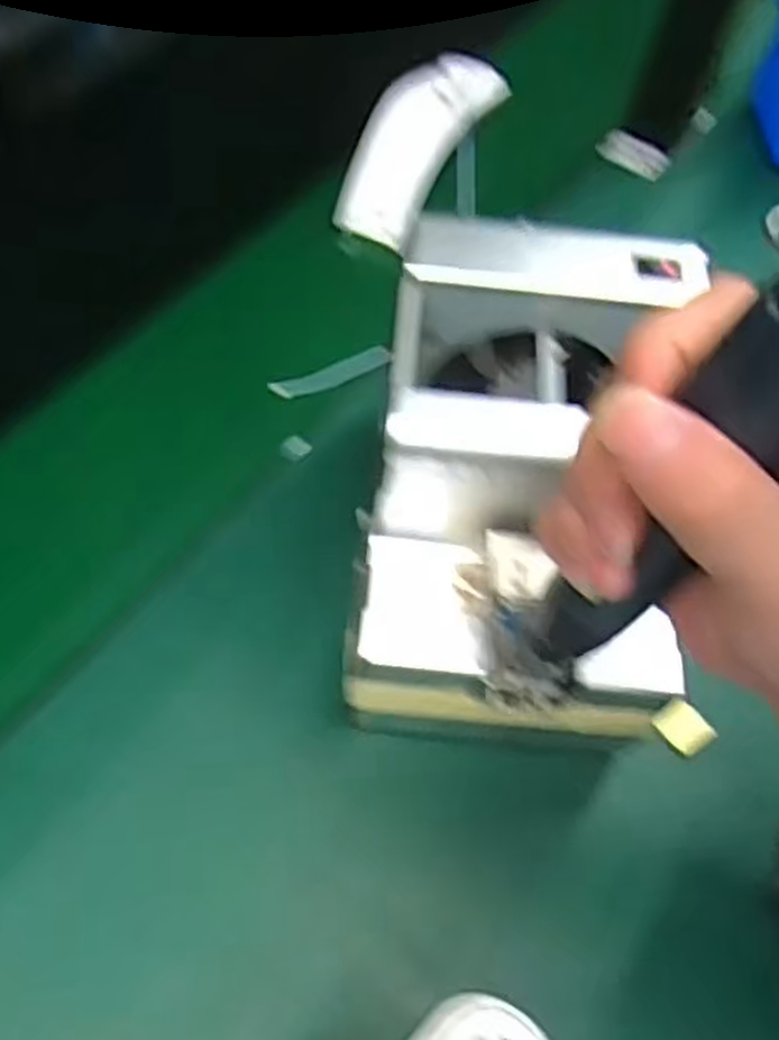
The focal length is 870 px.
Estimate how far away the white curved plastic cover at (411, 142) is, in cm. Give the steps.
Endpoints: (471, 56), (352, 235)
Actual size ~ 14.8 cm
Size in the image = sqrt((471 - 352)**2 + (235 - 56)**2) = 215 px
Distance from the camera = focal length * actual size / size in the image = 870 * 14.8 / 215 = 59.9 cm
